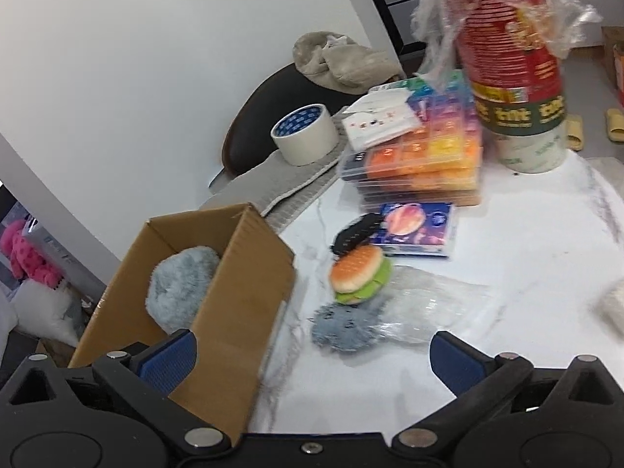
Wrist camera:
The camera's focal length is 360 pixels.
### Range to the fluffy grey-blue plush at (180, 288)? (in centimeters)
~31.8 cm

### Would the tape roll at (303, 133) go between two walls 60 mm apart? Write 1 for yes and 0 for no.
0

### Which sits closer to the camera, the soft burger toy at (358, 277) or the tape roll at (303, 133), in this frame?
The soft burger toy

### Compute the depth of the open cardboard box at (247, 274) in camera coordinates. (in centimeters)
~29.0 cm

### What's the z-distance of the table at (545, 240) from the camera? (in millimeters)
~264 mm

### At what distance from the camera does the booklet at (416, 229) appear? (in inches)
~12.2 in

